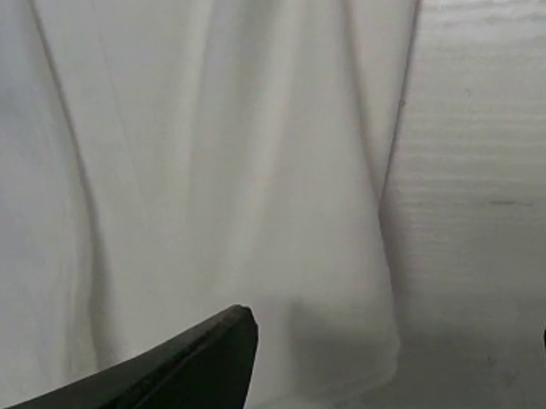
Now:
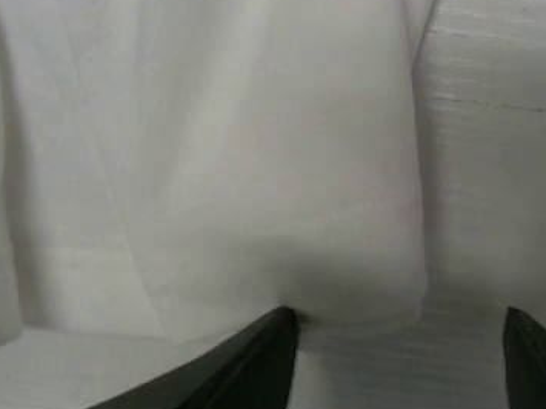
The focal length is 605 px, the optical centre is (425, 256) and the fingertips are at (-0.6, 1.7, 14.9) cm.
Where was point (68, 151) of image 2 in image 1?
[139, 272]
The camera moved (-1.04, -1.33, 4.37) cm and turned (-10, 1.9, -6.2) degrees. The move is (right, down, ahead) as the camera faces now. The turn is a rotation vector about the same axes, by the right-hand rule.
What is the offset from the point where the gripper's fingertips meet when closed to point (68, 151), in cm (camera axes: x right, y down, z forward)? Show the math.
Match in image 1: (139, 272)
Lens distortion: small
Without the rotation = (139, 272) rotated by (10, -1.9, 6.2) degrees = (115, 132)
Shift in x = 115 - 68 = 47 px
Pixels from centre = 115 - 425 = -310 px
Depth = (focal length * move right - pixels from centre * move ahead) / shift = (605 * (-1.04) - (-310) * 4.37) / 47 = (-629.2 - (-1354.7)) / 47 = 725.5 / 47 = 15.4 cm
Right of the camera = (x - centre x) * depth / focal length = (68 - 425) * 15.4 / 605 = -9.1 cm
Down from the camera = (y - centre y) * depth / focal length = (151 - 256) * 15.4 / 605 = -2.7 cm
Offset = (right, down, depth) - fingertips = (-9.1, -2.7, 15.4) - (-0.6, 1.7, 14.9) = (-8.5, -4.4, 0.5) cm
Would the fingertips close on that exact spot? no
